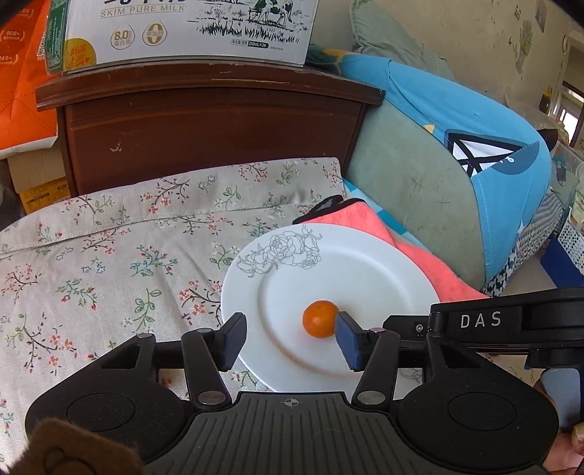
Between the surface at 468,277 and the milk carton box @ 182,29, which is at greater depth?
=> The surface at 468,277
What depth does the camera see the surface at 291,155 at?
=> 39.4 centimeters
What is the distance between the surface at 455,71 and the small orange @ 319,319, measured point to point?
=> 129.9 centimeters
